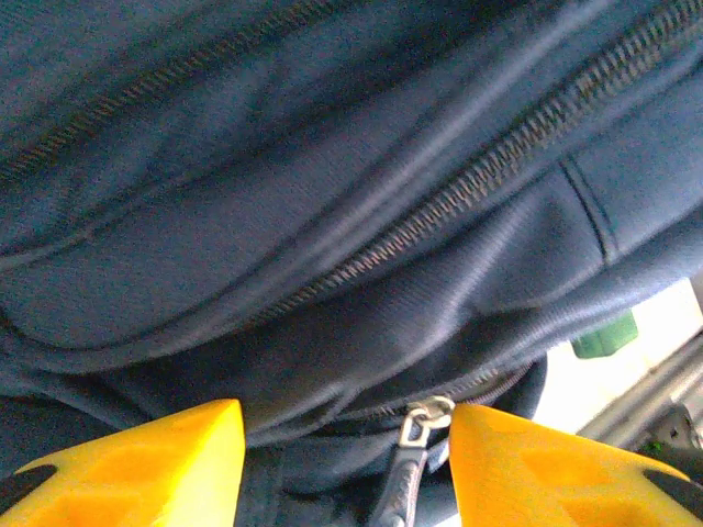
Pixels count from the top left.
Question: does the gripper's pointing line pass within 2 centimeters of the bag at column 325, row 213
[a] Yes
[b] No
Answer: b

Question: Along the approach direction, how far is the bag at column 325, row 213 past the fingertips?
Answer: 8 millimeters

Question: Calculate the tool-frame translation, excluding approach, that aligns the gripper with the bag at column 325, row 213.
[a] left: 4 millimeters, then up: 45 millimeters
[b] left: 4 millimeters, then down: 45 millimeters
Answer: a

